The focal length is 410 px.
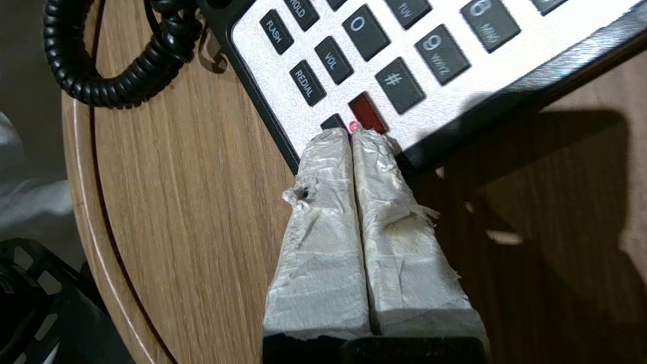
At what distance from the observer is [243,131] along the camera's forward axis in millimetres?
191

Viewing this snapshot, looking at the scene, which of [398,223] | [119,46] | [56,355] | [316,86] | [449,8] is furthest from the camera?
[56,355]

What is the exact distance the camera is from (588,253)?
0.471 ft

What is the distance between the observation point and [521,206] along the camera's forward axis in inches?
5.89

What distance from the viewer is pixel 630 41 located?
0.320ft

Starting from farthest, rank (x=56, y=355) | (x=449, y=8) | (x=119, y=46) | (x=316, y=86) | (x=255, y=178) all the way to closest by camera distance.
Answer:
1. (x=56, y=355)
2. (x=119, y=46)
3. (x=255, y=178)
4. (x=316, y=86)
5. (x=449, y=8)

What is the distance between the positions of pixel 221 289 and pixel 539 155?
0.156 metres

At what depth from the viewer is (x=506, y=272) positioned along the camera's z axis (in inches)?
6.08

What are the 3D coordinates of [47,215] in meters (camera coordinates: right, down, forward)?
(-0.363, 0.044, 0.525)

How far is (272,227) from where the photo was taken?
0.191 metres

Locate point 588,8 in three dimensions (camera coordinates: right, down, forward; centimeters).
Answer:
(6.4, -4.2, 9.8)

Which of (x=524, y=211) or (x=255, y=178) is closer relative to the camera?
(x=524, y=211)

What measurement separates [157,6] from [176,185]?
9.1cm

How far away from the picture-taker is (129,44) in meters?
0.214

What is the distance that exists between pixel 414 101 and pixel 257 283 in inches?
4.74

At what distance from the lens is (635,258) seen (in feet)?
0.455

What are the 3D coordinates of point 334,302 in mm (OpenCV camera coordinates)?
(2, 22, 77)

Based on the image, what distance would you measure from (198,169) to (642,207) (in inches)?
7.16

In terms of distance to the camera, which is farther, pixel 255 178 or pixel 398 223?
pixel 255 178

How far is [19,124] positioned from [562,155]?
480 millimetres

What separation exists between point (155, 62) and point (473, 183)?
15.3 centimetres

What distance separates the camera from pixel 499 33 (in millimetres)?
108

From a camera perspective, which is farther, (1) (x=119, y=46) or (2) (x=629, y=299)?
(1) (x=119, y=46)
